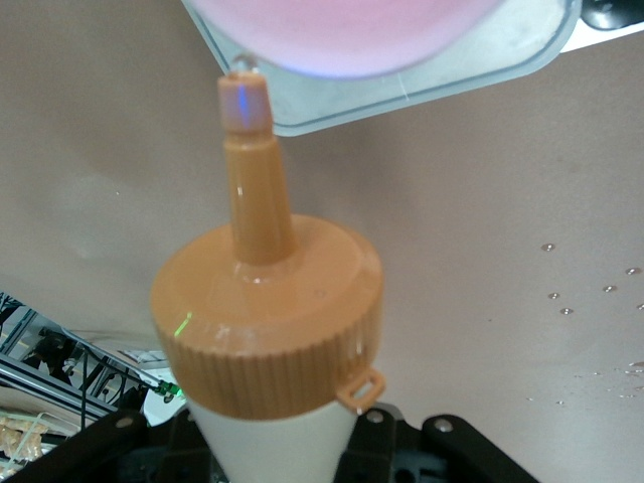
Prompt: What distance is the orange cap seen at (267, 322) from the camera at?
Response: 3.1 inches

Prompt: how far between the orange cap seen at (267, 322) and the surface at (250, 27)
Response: 5.5 inches

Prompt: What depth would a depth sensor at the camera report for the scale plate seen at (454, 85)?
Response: 6.8 inches

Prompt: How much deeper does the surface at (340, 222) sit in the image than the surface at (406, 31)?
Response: 5.9 inches

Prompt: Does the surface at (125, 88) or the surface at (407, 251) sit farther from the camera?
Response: The surface at (407, 251)

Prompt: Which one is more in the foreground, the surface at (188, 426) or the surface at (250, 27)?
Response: The surface at (188, 426)

